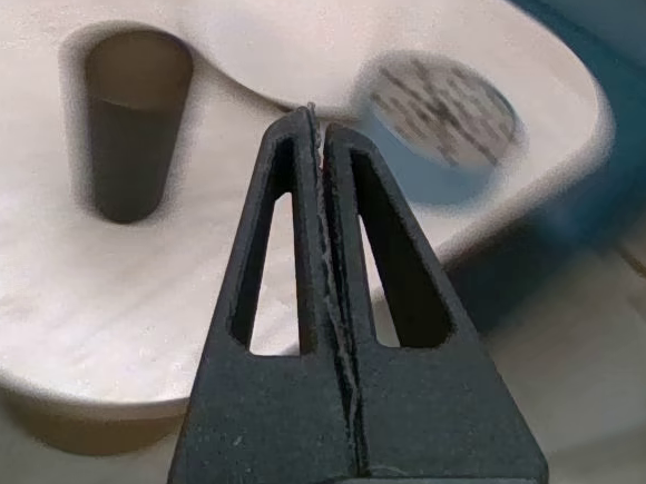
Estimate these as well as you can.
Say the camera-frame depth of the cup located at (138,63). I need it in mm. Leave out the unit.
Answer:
456
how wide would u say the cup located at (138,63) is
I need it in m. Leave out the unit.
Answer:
0.056
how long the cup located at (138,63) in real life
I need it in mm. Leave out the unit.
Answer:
135
